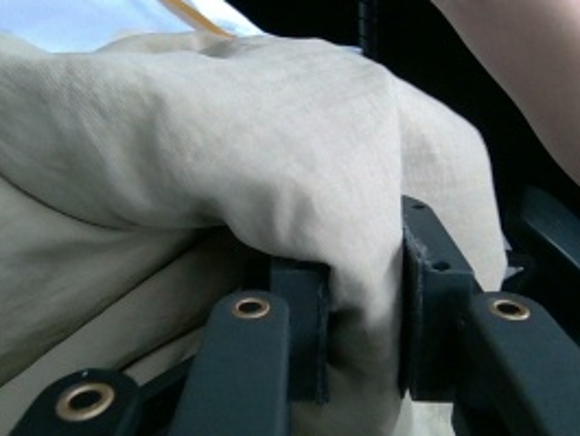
- 3D distance between pixel (143, 250) and the tan cloth located at (117, 161): 2.6 centimetres
- distance from pixel (272, 213) to pixel (375, 397): 3.9 centimetres
- pixel (40, 84) range from camera: 8.6 centimetres
- estimated depth of the tan cloth located at (117, 161): 8.5 centimetres
- proximity winner pixel (539, 264) vs pixel (198, 185): pixel (198, 185)
- deeper object, pixel (143, 250) vs pixel (272, 213): pixel (143, 250)
- pixel (261, 176) distance from viewpoint: 8.4 centimetres
